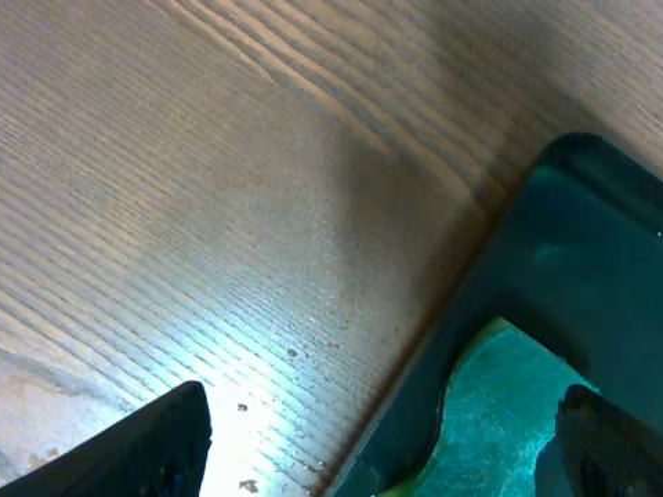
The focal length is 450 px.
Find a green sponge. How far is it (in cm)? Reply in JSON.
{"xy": [511, 380], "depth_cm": 22.3}
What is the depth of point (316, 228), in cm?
24.3
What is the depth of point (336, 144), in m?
0.245
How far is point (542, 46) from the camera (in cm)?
25.9
